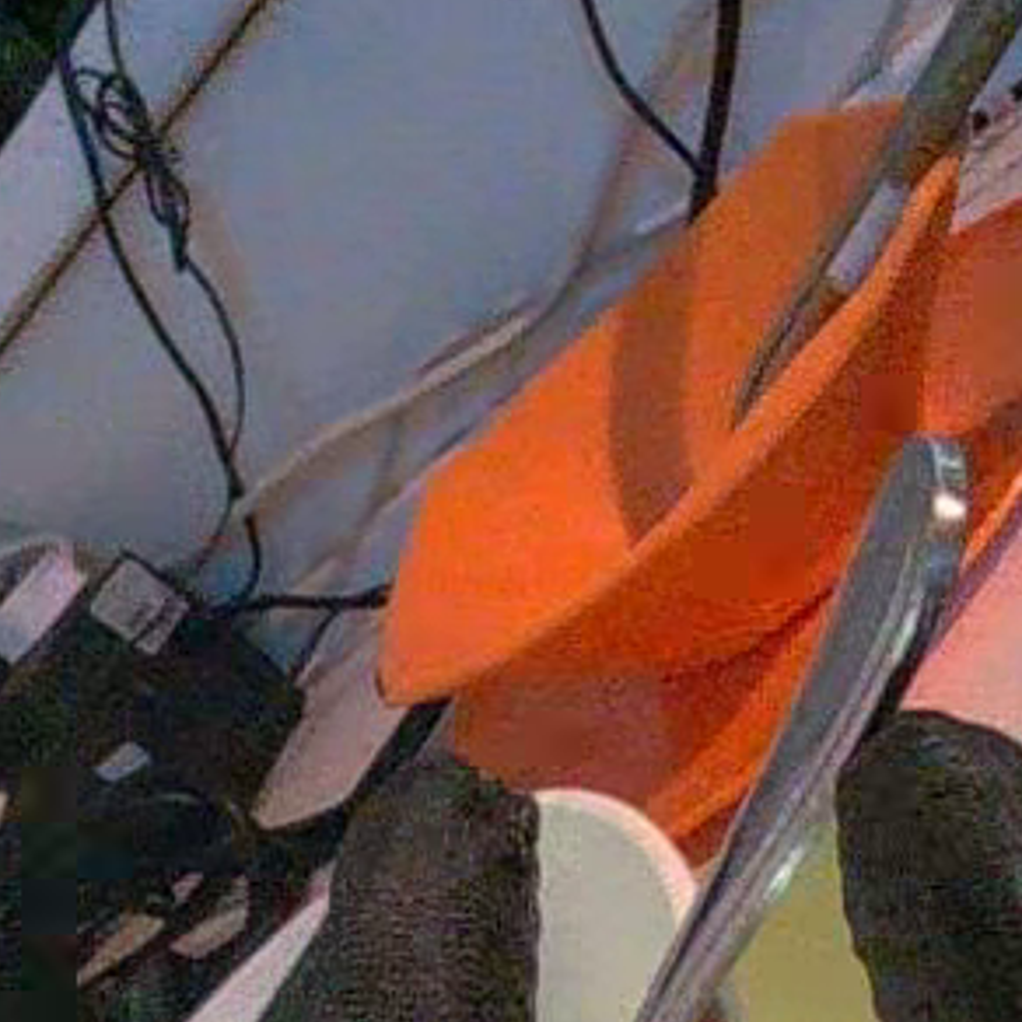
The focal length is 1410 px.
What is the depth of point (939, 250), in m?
0.27
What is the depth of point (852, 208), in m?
0.28
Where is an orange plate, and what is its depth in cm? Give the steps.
Pixel: (607, 586)
Endpoints: (482, 681), (947, 216)
Apparent span = √((947 - 482)² + (681 - 216)²) = 658 px
Real span ≈ 12.4 cm
Depth = focal length × real span / apparent span = 1410 × 12.4 / 658 = 26.6 cm
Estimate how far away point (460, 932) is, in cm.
7.7
